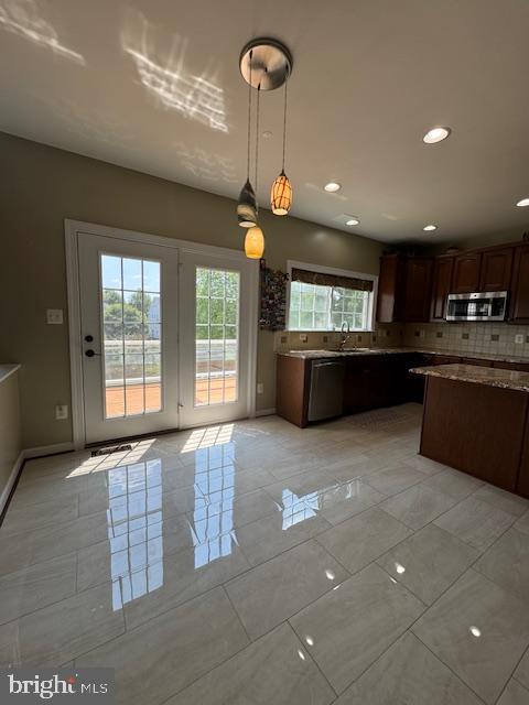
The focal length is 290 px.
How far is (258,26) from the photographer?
1.34 metres

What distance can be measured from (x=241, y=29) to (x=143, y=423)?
3032 millimetres

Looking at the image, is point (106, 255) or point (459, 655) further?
point (106, 255)

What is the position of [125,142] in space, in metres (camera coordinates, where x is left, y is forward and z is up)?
(1.10, 2.27, 1.65)

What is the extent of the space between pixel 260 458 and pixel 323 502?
2.52ft

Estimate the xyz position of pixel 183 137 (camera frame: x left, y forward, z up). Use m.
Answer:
(0.61, 2.17, 1.62)

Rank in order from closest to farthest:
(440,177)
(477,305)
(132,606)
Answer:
(132,606)
(440,177)
(477,305)

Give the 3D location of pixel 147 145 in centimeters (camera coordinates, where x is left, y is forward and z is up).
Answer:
(94, 230, 165)

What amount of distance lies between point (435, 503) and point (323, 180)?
2.91 meters

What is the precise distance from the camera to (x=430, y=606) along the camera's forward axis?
1309 millimetres

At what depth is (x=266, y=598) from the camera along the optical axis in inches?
52.1

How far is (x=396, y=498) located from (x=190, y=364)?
228cm

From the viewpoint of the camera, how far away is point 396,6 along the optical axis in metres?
1.23

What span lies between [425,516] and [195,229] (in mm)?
3215

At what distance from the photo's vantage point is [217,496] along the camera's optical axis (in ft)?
6.81

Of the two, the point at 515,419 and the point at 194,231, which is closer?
the point at 515,419

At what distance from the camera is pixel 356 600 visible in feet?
4.36

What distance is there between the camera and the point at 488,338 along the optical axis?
442 cm

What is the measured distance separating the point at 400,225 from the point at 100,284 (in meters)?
3.83

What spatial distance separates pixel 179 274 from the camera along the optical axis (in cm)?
302

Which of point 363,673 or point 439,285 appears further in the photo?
point 439,285

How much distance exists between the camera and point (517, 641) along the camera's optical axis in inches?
46.4

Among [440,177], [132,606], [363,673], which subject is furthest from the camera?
[440,177]
